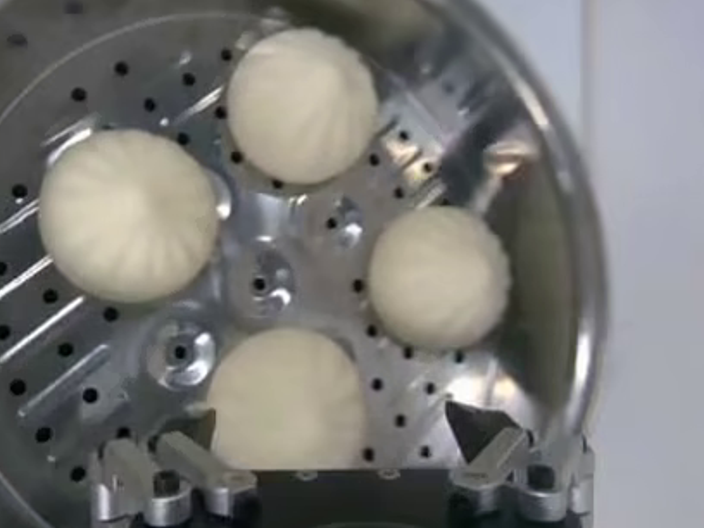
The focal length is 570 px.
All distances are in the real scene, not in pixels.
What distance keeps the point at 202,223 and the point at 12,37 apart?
102 millimetres

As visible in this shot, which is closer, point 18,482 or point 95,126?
point 18,482

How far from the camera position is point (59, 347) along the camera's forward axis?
242 millimetres

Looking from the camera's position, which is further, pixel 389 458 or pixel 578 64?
pixel 578 64

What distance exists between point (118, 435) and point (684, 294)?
43.0cm

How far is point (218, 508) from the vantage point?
0.471 ft

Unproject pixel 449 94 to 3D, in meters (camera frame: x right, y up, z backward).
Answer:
(0.050, 0.088, -0.303)

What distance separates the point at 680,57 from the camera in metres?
0.504

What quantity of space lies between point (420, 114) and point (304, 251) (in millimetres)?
98

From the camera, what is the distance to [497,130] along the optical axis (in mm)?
302

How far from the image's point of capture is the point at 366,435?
294mm

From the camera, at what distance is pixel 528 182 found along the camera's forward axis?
0.978ft

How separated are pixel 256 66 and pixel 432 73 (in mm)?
94

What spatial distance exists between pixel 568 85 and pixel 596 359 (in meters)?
0.380

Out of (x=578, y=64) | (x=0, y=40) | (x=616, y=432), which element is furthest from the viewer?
(x=578, y=64)

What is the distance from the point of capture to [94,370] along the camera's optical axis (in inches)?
9.68

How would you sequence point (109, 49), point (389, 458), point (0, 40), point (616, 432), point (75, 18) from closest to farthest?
point (0, 40) → point (75, 18) → point (109, 49) → point (389, 458) → point (616, 432)

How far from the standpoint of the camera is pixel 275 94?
254mm

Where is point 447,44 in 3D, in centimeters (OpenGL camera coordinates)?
(4.6, 10.7, -28.7)

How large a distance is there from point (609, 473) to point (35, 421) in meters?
0.450

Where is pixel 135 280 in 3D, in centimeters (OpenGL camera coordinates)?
(-8.8, -0.7, -22.6)

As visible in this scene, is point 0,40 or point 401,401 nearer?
point 0,40

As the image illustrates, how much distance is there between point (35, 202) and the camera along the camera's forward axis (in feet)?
0.809
